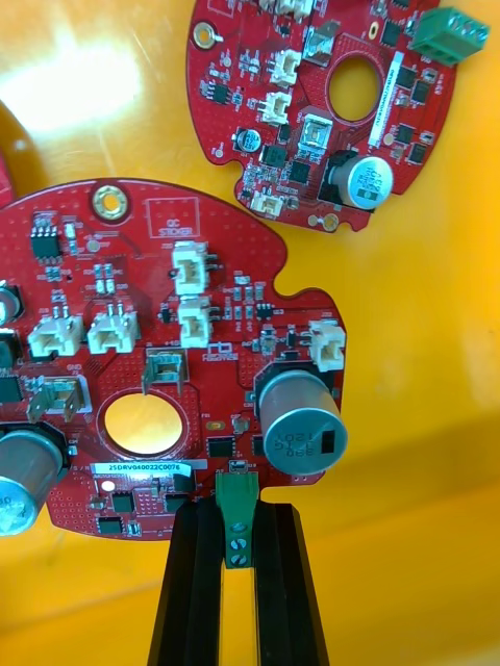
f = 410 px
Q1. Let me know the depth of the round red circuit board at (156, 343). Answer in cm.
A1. That's 10 cm.

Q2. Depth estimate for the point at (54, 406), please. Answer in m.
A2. 0.10 m or so.

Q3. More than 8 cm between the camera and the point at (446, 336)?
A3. yes

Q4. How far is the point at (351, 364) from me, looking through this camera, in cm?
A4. Approximately 17 cm.

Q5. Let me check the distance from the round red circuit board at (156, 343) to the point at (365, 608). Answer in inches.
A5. Somewhere around 6 in.

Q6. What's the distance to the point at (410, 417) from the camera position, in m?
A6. 0.19 m from the camera.

